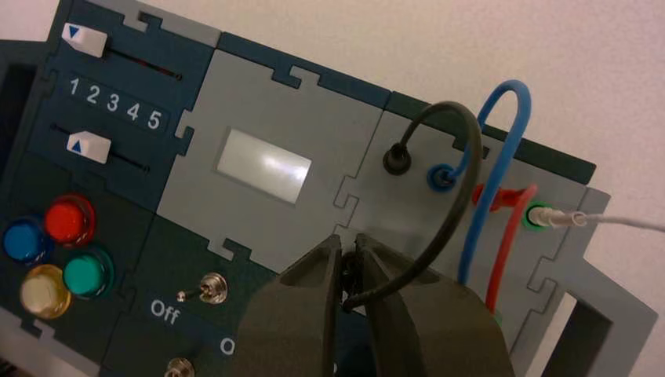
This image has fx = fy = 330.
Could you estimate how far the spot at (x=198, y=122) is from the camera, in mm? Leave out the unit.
183
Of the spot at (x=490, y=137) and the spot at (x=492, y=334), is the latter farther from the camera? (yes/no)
no
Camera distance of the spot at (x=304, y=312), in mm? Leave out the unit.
74
